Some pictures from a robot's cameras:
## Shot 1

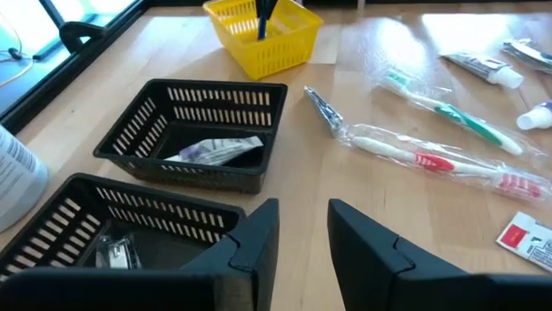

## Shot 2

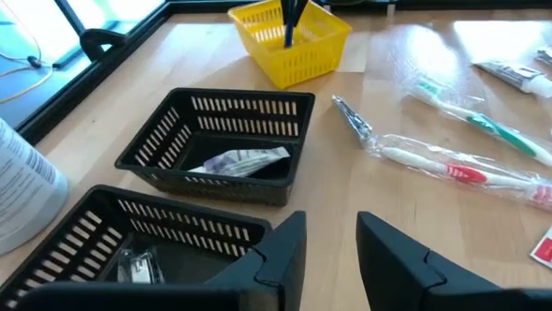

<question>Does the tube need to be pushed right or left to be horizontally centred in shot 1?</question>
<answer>Left.</answer>
